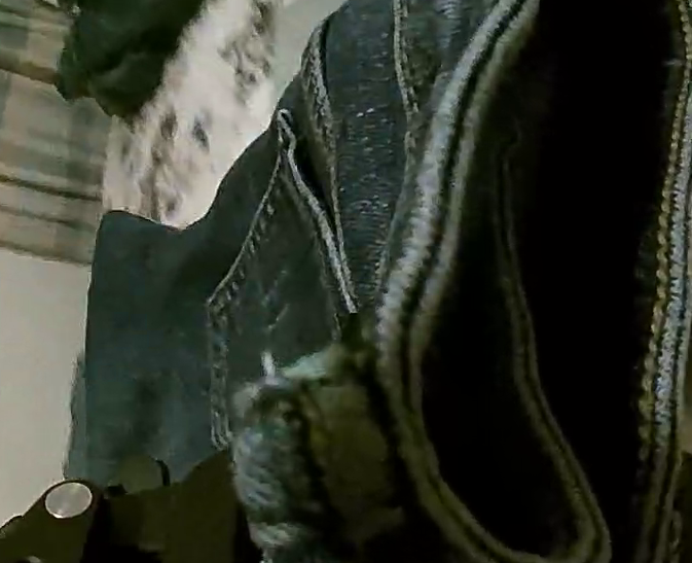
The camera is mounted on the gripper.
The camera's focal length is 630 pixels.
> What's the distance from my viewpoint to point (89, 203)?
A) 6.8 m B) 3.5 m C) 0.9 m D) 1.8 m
D)
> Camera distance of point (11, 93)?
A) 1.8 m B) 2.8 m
A)
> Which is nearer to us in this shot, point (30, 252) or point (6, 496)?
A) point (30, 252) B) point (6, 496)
B)
